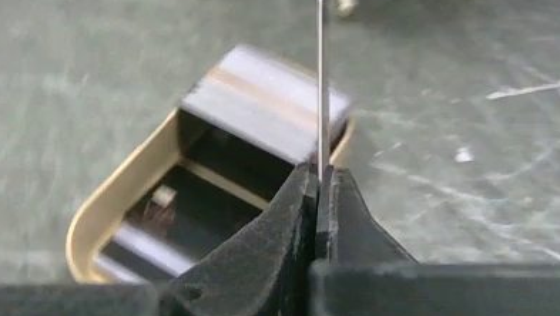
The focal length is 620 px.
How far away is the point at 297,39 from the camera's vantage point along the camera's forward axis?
1.625ft

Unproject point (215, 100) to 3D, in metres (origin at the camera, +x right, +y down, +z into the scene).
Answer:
(-0.037, -0.035, 0.373)

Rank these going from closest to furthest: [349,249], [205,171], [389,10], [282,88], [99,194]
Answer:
[349,249] → [99,194] → [282,88] → [205,171] → [389,10]

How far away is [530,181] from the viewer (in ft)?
1.39

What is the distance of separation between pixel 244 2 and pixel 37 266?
263 mm

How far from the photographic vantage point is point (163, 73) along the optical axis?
464mm

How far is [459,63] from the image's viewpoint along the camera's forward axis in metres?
0.49

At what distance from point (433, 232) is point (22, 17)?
34.9cm

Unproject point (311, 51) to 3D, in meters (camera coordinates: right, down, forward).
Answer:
(0.026, -0.085, 0.487)

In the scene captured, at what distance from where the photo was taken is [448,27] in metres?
0.52

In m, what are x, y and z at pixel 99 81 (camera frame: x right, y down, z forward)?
(-0.128, -0.055, 0.456)

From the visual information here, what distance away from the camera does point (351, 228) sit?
0.10 meters

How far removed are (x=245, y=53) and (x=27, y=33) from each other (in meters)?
0.19

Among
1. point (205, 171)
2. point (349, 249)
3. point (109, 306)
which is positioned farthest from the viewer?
point (205, 171)

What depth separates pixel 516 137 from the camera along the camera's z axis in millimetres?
446

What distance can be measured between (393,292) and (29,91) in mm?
454

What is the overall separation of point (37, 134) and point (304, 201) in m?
0.35

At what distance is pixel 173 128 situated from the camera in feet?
1.28

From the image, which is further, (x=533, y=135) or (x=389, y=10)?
(x=389, y=10)

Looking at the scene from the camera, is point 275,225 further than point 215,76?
No

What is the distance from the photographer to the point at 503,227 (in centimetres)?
40.0

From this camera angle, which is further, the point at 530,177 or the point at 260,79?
the point at 530,177
